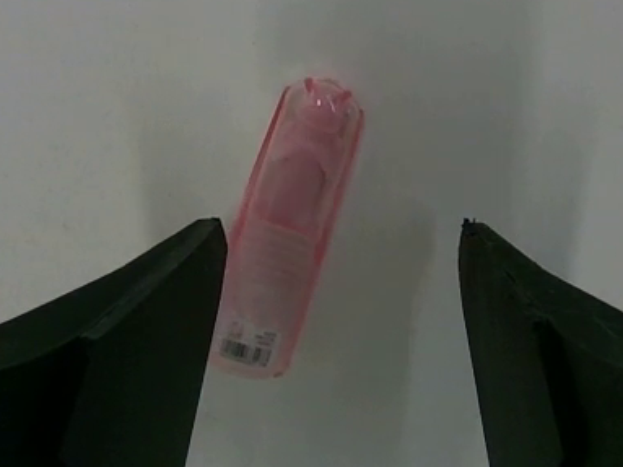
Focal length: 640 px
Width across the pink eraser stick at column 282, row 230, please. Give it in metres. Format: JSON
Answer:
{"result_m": 0.024}
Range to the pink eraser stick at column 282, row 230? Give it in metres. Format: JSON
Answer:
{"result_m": 0.158}
